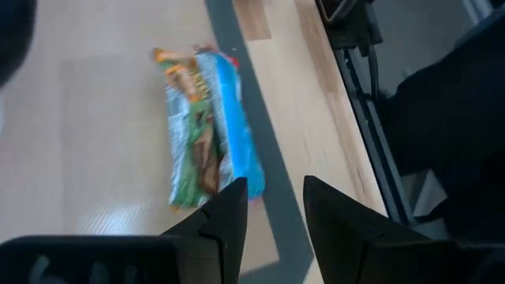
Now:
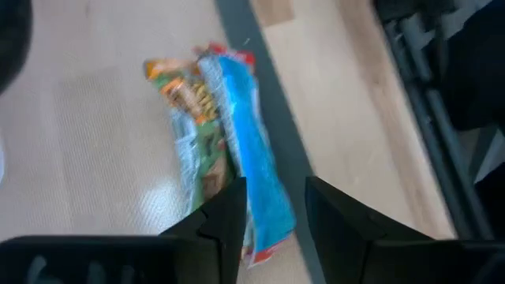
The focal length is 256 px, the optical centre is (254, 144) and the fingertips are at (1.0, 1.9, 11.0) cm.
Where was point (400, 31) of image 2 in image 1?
[347, 57]
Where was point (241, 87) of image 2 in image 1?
[229, 78]
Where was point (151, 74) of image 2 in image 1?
[158, 58]
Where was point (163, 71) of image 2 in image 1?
[168, 57]
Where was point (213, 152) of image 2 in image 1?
[202, 125]
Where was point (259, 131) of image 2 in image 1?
[241, 111]
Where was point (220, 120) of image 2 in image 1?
[211, 99]
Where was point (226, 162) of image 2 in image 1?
[213, 132]
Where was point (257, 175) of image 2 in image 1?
[239, 140]
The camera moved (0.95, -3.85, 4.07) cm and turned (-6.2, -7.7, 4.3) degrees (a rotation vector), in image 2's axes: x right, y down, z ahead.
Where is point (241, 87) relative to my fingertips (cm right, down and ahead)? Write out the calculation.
In image 1: (229, 78)
Lens distortion: small
With the camera's turn undone = (229, 78) rotated by (6.2, 7.7, -4.3) degrees = (257, 49)
Disparity in y = 49 - 87 = -38 px
Pixels from centre = 49 - 144 = -95 px
Depth = (focal length · move down - pixels from centre · move ahead) / disparity = (256 · (-3.85) - (-95) · 4.07) / (-38) = (-985.6 - (-386.65)) / (-38) = -598.95 / (-38) = 15.8 cm
Right of the camera = (x - centre x) · depth / focal length = (241 - 254) · 15.8 / 256 = -0.8 cm
Down from the camera = (y - centre y) · depth / focal length = (87 - 144) · 15.8 / 256 = -3.5 cm
Offset = (right, down, depth) - fingertips = (-0.8, -3.5, 15.8) - (1.0, 1.9, 11.0) = (-1.8, -5.4, 4.8) cm
If I closed now, would that point be between the fingertips? no
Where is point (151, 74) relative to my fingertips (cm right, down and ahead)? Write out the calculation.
In image 1: (158, 58)
Lens distortion: small
With the camera's turn undone = (158, 58) rotated by (6.2, 7.7, -4.3) degrees = (185, 37)
Disparity in y = 37 - 74 = -37 px
Pixels from centre = 37 - 144 = -107 px
Depth = (focal length · move down - pixels from centre · move ahead) / disparity = (256 · (-3.85) - (-107) · 4.07) / (-37) = (-985.6 - (-435.49)) / (-37) = -550.11 / (-37) = 14.9 cm
Right of the camera = (x - centre x) · depth / focal length = (151 - 254) · 14.9 / 256 = -6.0 cm
Down from the camera = (y - centre y) · depth / focal length = (74 - 144) · 14.9 / 256 = -4.1 cm
Offset = (right, down, depth) - fingertips = (-6.0, -4.1, 14.9) - (1.0, 1.9, 11.0) = (-7.0, -6.0, 3.9) cm
If I closed now, would that point be between the fingertips? no
